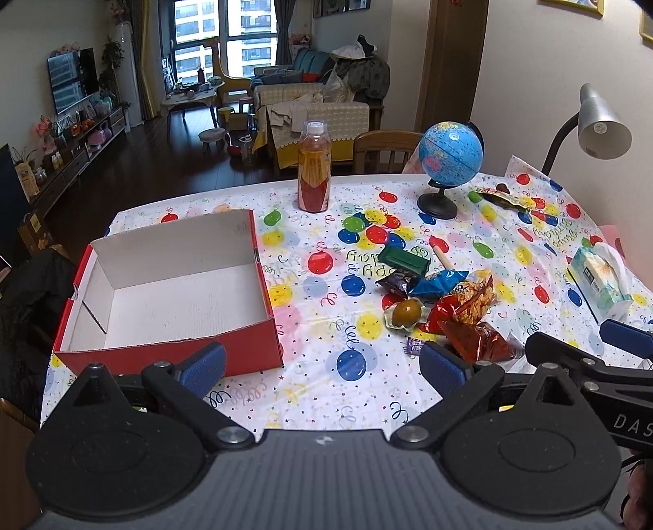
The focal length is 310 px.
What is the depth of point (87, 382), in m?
0.070
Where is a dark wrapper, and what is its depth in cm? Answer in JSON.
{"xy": [396, 282], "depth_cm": 45.0}
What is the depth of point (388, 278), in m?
0.459
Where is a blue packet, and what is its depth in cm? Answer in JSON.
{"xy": [439, 281], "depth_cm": 43.4}
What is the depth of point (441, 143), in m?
0.523
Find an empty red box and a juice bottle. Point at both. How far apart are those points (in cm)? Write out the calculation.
Empty red box: at (172, 285), depth ~ 46.8 cm
Juice bottle: at (313, 167), depth ~ 55.7 cm
Gap across the image ~ 32.3 cm
Depth gap = 55.7 - 46.8 = 8.9 cm
Distance = sqrt(gap across the image**2 + depth gap**2) = sqrt(32.3**2 + 8.9**2) = 33.5 cm
